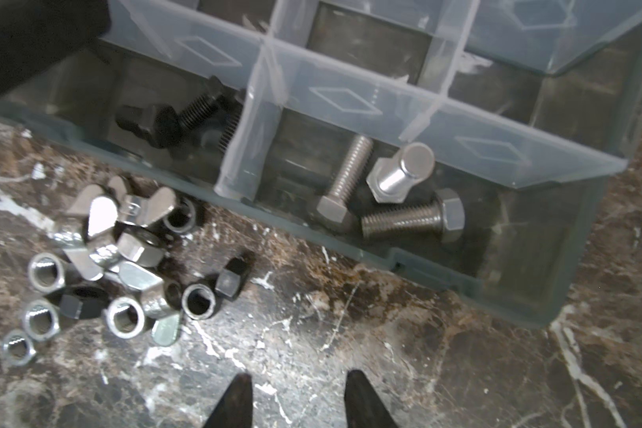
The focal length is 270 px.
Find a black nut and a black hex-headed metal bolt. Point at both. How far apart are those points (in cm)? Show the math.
Black nut: pixel (83, 300), depth ≈ 15.4 cm
Black hex-headed metal bolt: pixel (151, 122), depth ≈ 14.7 cm
Gap across the image ≈ 10.3 cm
Depth gap = 15.4 - 14.7 = 0.7 cm
Total distance = sqrt(gap across the image^2 + depth gap^2) = sqrt(10.3^2 + 0.7^2) = 10.3 cm
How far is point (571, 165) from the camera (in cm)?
11.0
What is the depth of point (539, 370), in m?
0.157
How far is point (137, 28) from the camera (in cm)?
13.9
